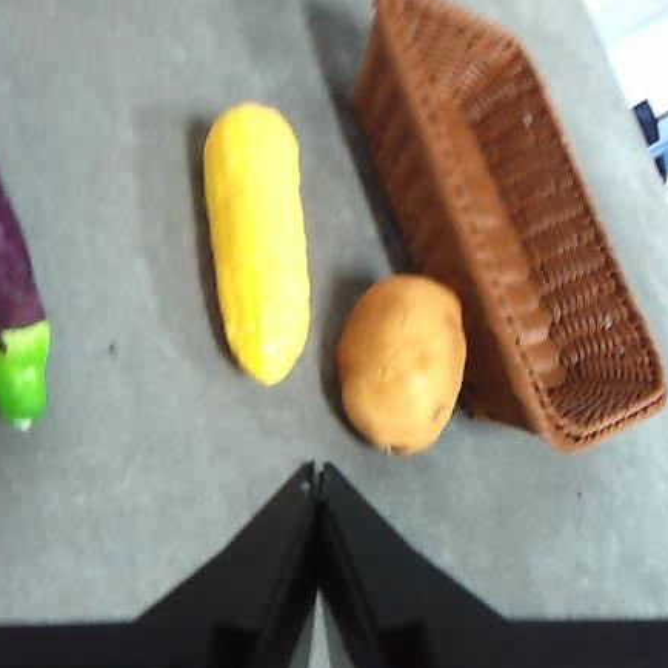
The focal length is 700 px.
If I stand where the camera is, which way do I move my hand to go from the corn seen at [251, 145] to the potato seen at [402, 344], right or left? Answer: right
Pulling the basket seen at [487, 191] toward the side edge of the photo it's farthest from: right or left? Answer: left
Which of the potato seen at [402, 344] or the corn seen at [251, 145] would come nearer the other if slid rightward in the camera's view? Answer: the corn
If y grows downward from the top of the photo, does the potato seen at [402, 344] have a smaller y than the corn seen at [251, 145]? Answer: no
